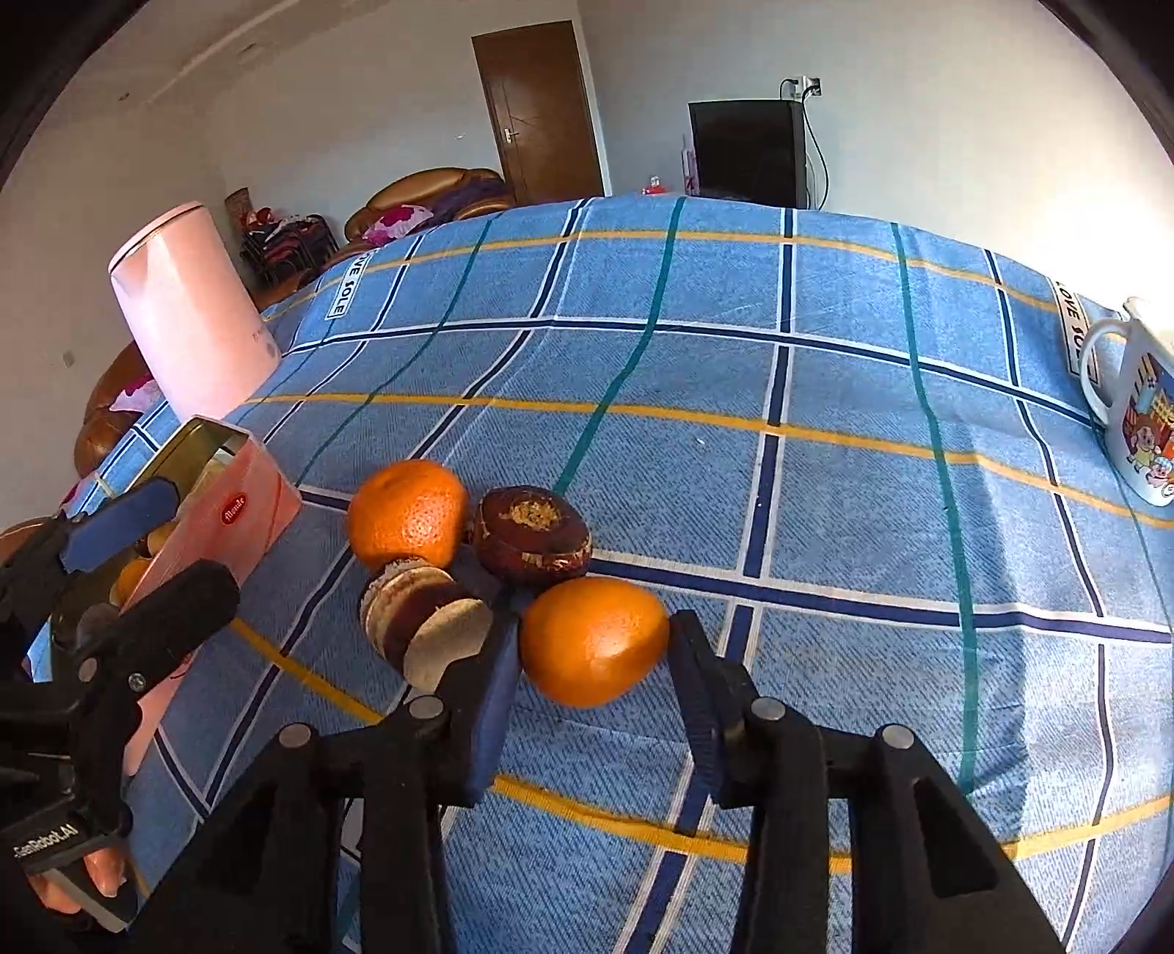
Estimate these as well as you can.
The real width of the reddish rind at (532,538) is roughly 3.6 centimetres.
